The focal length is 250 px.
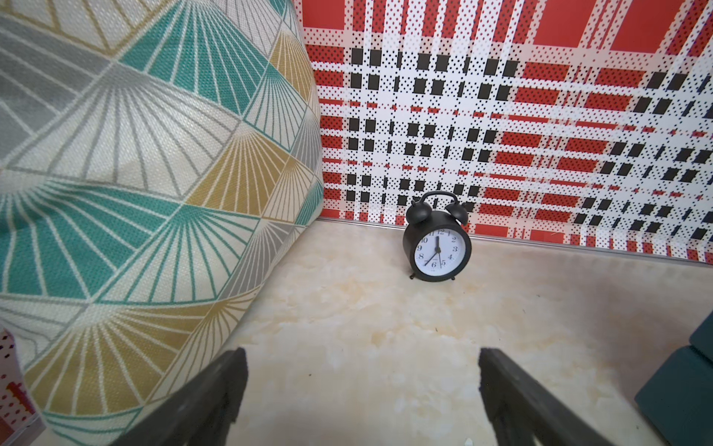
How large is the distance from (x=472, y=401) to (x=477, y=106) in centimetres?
41.4

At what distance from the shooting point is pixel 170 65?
15.7 centimetres

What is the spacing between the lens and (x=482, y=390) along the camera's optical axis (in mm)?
94

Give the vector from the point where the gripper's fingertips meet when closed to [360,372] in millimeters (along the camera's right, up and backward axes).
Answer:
(0, -87, -145)

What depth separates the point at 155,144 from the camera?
15.7 cm

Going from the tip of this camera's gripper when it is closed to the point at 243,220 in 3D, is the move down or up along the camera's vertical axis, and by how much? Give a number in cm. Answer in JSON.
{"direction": "up", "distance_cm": 5.0}

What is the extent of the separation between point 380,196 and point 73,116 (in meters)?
0.44

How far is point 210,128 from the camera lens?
0.18 metres

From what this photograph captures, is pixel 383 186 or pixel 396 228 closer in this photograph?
pixel 396 228

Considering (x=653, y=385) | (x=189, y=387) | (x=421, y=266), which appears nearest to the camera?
(x=189, y=387)

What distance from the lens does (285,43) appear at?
26.4 centimetres

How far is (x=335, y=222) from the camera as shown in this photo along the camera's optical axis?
498 millimetres

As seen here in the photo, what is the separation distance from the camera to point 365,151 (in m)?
0.49

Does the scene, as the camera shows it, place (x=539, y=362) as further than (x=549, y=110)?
No

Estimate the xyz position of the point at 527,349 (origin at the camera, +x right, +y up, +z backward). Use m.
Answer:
(0.185, -0.133, -0.276)

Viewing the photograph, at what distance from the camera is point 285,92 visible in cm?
25.7

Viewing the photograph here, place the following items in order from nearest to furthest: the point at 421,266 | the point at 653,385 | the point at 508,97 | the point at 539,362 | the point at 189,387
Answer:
1. the point at 189,387
2. the point at 653,385
3. the point at 539,362
4. the point at 421,266
5. the point at 508,97

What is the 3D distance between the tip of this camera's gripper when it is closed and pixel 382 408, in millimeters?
158

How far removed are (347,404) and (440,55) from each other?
1.529 ft

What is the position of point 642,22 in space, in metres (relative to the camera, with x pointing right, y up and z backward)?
(0.412, 0.270, -0.364)

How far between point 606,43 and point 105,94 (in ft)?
1.97

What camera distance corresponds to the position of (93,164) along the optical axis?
0.14 metres

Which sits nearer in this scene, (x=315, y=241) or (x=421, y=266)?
(x=421, y=266)

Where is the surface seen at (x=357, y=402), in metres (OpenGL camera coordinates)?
(-0.002, -0.148, -0.218)

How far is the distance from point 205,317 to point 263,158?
13.5 centimetres

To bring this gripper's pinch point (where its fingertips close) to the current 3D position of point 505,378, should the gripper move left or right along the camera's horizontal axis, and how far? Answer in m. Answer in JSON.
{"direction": "right", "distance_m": 0.045}

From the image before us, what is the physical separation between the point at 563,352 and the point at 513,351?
5.7 centimetres
